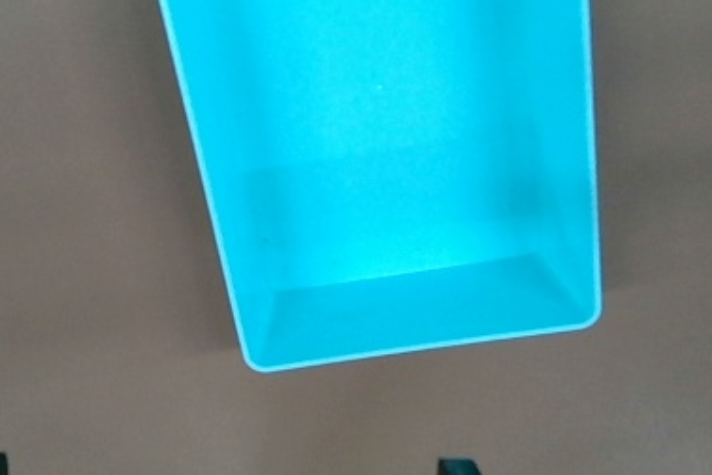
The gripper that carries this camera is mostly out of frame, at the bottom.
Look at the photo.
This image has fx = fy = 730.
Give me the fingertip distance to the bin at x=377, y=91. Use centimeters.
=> 40.6
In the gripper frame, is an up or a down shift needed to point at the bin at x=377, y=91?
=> up
